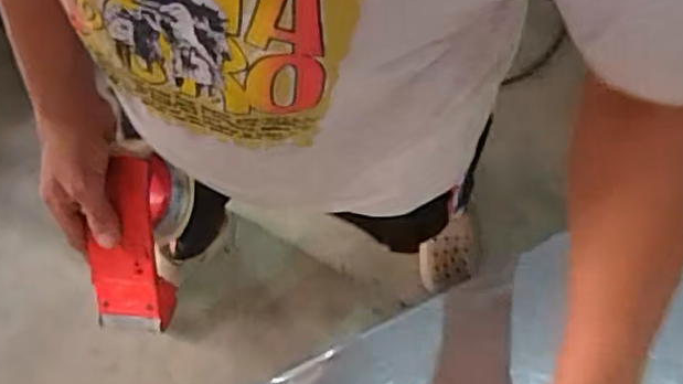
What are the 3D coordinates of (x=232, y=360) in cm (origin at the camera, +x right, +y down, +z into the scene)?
(-20.2, 30.4, 134.9)

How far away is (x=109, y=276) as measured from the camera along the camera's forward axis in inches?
24.77

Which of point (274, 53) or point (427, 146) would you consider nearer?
point (274, 53)

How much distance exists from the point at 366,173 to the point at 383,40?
0.24 m

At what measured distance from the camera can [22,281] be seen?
1.42 m

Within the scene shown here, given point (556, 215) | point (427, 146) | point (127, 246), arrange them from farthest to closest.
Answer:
point (556, 215) → point (127, 246) → point (427, 146)

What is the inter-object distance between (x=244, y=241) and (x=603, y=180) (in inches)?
40.33

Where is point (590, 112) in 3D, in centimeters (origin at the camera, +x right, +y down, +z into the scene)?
(15.7, -5.2, 47.2)

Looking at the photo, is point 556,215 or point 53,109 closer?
point 53,109

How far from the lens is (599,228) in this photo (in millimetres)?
474

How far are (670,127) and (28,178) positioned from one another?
1.34 m

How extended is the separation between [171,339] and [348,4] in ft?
3.83

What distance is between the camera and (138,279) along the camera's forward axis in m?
0.62

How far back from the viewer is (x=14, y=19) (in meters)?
0.54

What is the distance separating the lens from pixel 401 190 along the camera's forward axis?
619 mm

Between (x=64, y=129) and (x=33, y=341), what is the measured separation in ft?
3.10

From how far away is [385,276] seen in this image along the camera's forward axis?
1.40 m

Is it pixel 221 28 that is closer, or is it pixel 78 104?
pixel 221 28

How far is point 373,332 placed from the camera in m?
0.68

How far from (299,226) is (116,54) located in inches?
39.48

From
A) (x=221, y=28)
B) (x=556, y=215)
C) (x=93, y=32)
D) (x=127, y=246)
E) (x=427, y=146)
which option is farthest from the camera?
(x=556, y=215)

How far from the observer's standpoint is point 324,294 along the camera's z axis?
4.595ft

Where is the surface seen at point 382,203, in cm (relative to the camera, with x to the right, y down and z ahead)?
(3.4, 0.9, 63.9)
